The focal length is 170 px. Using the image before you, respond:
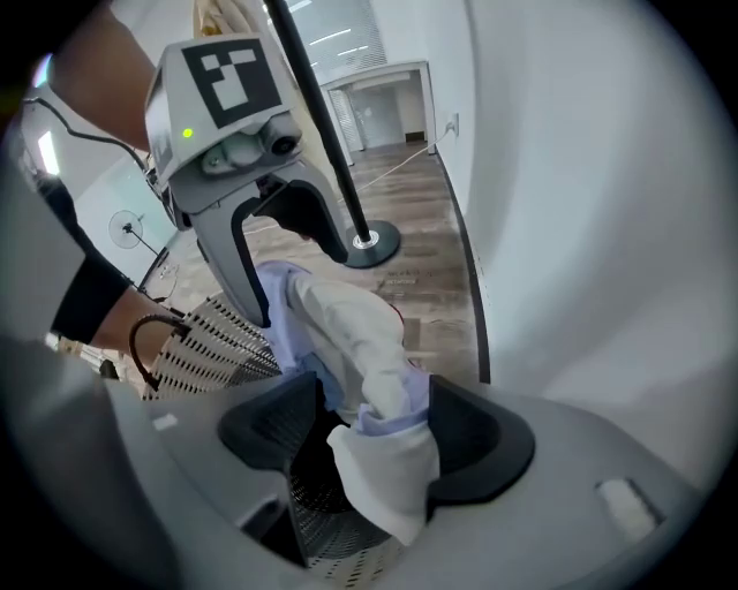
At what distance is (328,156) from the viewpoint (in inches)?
18.99

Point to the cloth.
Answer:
(388, 421)

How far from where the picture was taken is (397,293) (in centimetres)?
56.4

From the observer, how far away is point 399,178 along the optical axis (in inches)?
41.54

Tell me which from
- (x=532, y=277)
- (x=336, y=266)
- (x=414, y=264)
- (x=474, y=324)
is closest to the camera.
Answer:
(x=532, y=277)

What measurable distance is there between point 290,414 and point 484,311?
443mm

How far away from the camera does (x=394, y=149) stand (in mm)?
1483

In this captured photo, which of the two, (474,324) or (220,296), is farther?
(474,324)

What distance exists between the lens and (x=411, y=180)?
3.282 ft

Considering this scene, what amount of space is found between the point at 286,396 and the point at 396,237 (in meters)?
0.693

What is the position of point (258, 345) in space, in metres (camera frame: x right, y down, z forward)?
(-0.183, 0.093, 0.251)

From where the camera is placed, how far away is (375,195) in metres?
0.979

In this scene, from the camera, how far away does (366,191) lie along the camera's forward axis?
104.0cm

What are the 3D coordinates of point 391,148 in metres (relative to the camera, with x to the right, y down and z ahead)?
(0.222, -1.478, 1.528)

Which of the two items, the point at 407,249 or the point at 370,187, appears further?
the point at 370,187

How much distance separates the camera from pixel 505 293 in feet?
0.964

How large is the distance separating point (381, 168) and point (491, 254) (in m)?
1.252

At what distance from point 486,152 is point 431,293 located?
1.352ft
